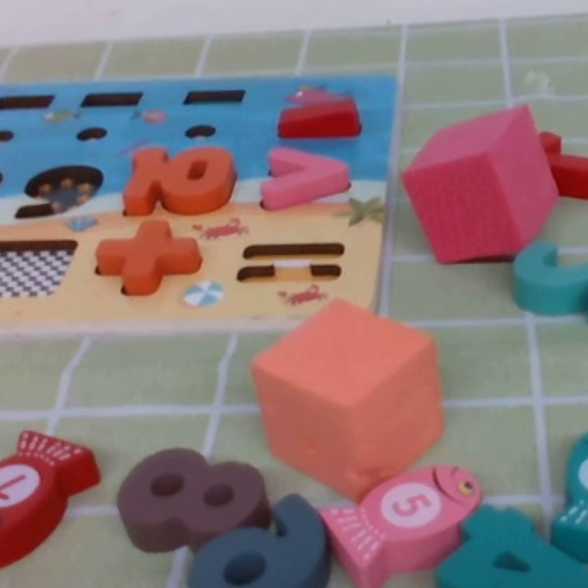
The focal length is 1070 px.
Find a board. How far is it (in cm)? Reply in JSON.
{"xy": [15, 174], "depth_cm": 50.6}
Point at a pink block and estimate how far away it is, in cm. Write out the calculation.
Position in the image: (479, 183)
Edge pixels: (458, 123), (505, 257)
Span in the image = √((505 - 458)² + (257 - 123)²) = 142 px
Actual span ≈ 6.0 cm
Depth = focal length · actual span / span in the image = 1070 · 6.0 / 142 = 45.2 cm
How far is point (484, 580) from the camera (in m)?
0.31
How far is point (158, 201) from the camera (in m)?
0.48
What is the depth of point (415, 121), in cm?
54.0
